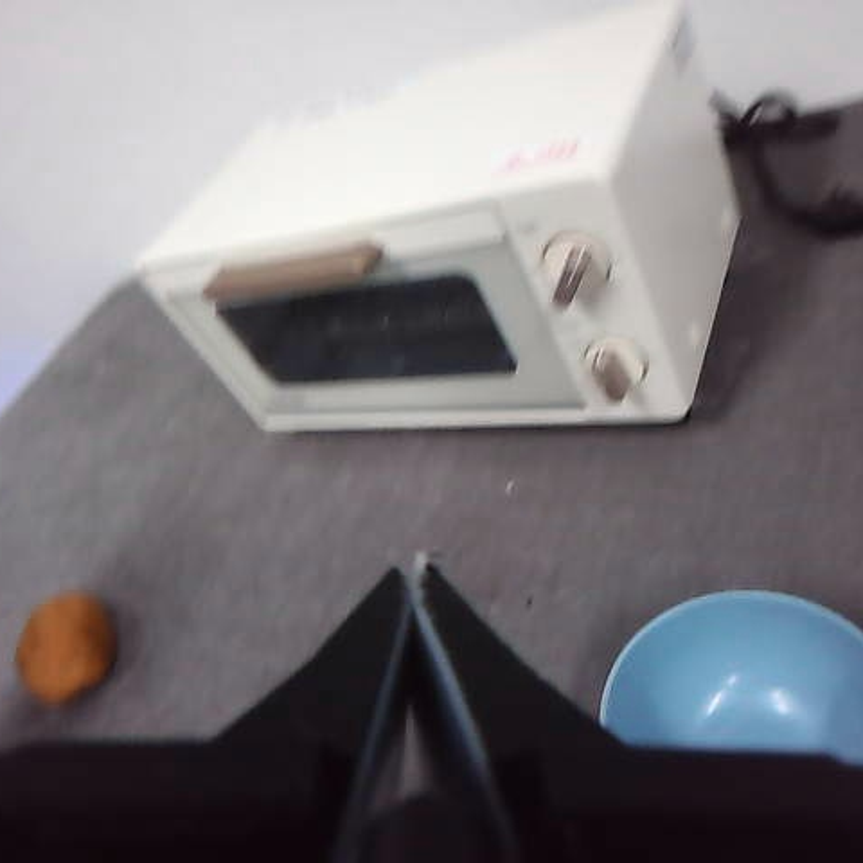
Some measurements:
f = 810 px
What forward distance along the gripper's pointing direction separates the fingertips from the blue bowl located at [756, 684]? 19.6 cm
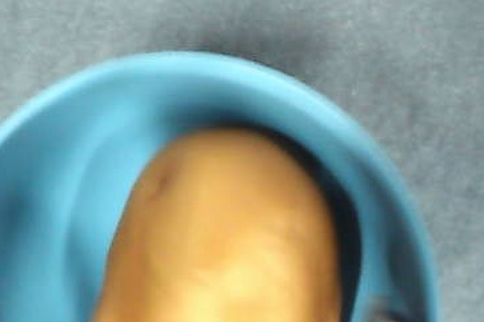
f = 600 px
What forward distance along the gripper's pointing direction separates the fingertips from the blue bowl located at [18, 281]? 4.1 cm
